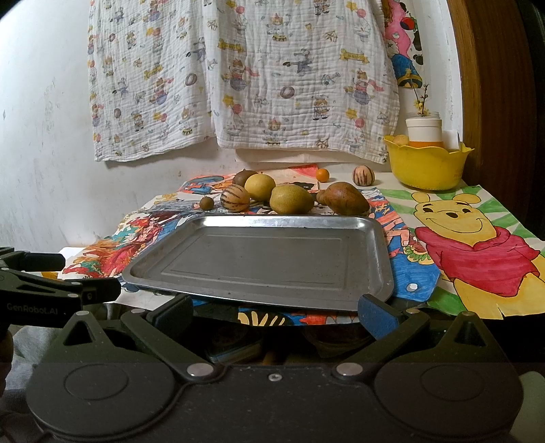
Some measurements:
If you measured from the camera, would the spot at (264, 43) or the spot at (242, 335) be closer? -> The spot at (242, 335).
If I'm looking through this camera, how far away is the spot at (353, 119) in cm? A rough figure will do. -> 55 centimetres.
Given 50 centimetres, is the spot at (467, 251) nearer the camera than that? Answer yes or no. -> Yes.
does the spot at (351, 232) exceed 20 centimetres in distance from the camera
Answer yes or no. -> Yes.
